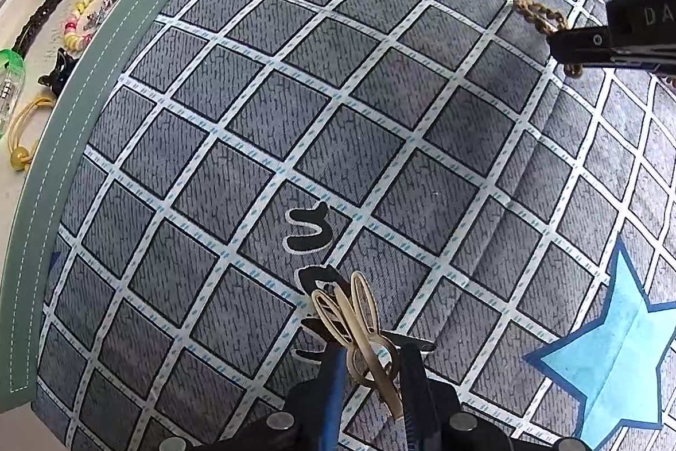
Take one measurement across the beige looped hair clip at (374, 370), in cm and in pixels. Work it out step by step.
Real size: about 6.4 cm
Edge pixels: (336, 284), (395, 418)
Size in the image = sqrt((395 - 336)^2 + (418 - 284)^2) = 146 px
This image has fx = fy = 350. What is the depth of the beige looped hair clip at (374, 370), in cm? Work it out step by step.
Depth = focal length * real size / size in the image = 350 * 6.4 / 146 = 15.3 cm
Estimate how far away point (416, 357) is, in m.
0.115
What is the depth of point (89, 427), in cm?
13.0
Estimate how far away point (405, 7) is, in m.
0.160
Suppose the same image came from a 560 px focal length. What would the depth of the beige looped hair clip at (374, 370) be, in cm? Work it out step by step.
Depth = focal length * real size / size in the image = 560 * 6.4 / 146 = 24.5 cm
